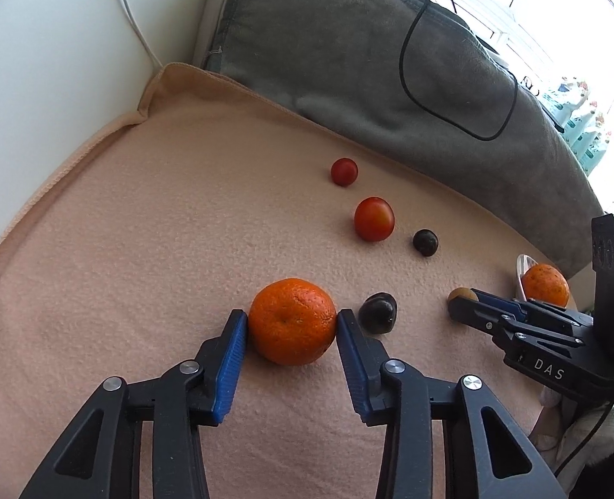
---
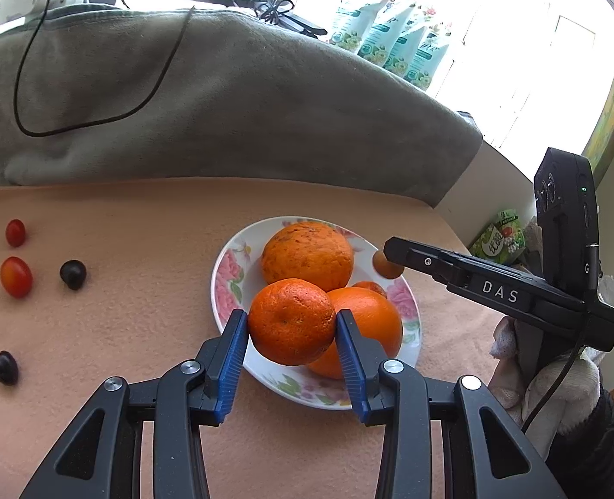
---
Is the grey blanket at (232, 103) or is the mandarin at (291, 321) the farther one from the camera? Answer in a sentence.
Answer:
The grey blanket is further.
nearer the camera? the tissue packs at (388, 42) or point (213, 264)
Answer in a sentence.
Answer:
Point (213, 264) is closer to the camera.
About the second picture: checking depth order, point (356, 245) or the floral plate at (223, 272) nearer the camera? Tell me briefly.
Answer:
The floral plate at (223, 272), it seems.
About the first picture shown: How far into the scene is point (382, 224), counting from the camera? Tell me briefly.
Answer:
Roughly 0.189 metres from the viewpoint.
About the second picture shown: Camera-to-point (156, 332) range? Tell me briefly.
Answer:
0.162 metres, roughly.
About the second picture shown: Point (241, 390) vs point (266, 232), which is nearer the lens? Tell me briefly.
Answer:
point (241, 390)
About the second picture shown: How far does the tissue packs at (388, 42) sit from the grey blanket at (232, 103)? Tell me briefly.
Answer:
Around 0.375 metres, point to point.
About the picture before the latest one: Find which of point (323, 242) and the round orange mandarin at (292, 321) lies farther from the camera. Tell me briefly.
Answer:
Point (323, 242).
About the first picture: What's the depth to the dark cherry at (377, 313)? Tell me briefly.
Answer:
Estimated at 0.143 metres.
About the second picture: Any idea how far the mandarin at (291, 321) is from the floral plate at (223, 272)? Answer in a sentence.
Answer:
My estimate is 0.102 metres.
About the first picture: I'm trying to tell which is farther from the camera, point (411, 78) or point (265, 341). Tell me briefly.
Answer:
Looks like point (411, 78).
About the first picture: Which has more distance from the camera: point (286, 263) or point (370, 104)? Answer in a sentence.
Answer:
The more distant is point (370, 104).
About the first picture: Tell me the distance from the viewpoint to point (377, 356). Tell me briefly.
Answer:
Roughly 0.082 metres.
